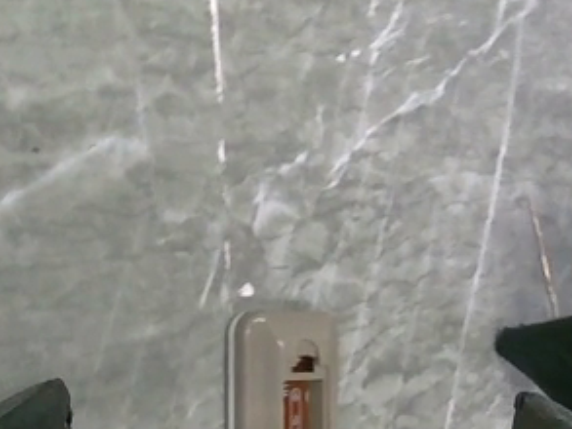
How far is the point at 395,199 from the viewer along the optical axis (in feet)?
1.226

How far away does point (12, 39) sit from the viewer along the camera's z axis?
0.265 meters

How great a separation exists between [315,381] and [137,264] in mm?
83

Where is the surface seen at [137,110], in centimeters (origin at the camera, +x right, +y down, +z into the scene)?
(-5.4, -3.8, 29.1)

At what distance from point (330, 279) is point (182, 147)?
0.090 m

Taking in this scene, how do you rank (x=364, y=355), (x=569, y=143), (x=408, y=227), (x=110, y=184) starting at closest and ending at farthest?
(x=110, y=184) → (x=364, y=355) → (x=408, y=227) → (x=569, y=143)

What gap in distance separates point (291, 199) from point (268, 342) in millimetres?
69

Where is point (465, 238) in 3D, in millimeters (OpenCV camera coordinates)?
(96, 13, 405)

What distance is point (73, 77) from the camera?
0.277 m

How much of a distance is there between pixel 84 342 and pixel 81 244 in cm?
3.4

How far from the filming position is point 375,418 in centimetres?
34.7

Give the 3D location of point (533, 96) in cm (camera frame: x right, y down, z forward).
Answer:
(14.8, -7.0, 46.1)

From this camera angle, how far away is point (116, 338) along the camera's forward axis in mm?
272

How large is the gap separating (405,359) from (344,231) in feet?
0.234

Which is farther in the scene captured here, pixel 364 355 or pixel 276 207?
pixel 364 355

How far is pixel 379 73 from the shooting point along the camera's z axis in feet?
1.238

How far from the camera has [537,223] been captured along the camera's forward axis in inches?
17.71

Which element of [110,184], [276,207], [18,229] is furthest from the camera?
[276,207]

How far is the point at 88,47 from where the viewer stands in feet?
0.926

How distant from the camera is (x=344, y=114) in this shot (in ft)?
1.176

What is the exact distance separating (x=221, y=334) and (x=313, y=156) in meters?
0.092

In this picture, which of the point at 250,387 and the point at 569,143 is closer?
the point at 250,387

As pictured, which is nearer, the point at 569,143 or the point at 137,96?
the point at 137,96
